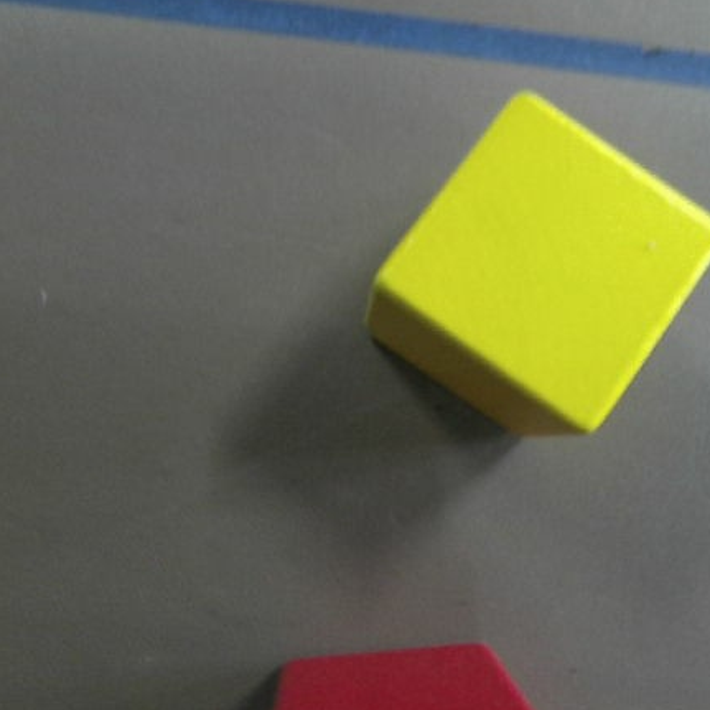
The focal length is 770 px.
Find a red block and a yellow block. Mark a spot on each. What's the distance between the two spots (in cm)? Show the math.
Red block: pixel (435, 694), depth ≈ 15.0 cm
Yellow block: pixel (552, 261), depth ≈ 14.2 cm
Offset in the image plane ≈ 8.7 cm
Depth offset = 15.0 - 14.2 = 0.8 cm
Distance = √(offset in the image plane² + depth offset²) = √(8.7² + 0.8²) = 8.7 cm
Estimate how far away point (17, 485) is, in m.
0.183
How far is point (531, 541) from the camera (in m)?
0.185
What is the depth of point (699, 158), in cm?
19.7
